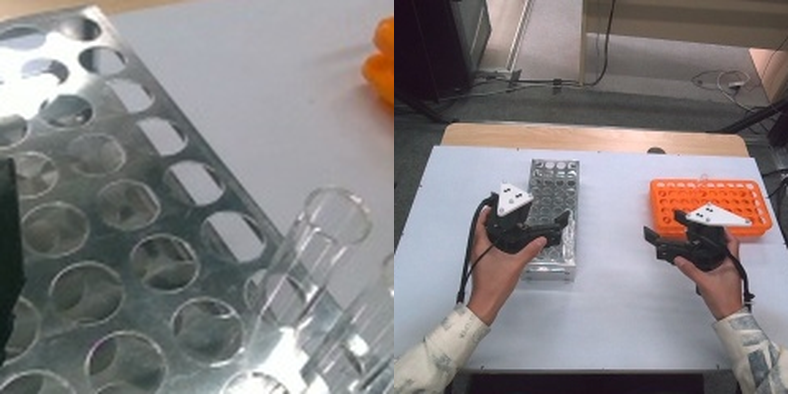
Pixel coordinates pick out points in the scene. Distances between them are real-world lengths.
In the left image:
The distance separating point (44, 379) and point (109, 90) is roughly 0.111 meters.
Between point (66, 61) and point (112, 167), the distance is 0.059 meters.
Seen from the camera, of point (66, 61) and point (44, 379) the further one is point (66, 61).
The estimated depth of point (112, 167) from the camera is 0.187 meters.
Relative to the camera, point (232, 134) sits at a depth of 0.319 meters.
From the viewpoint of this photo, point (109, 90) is 0.213 meters away.
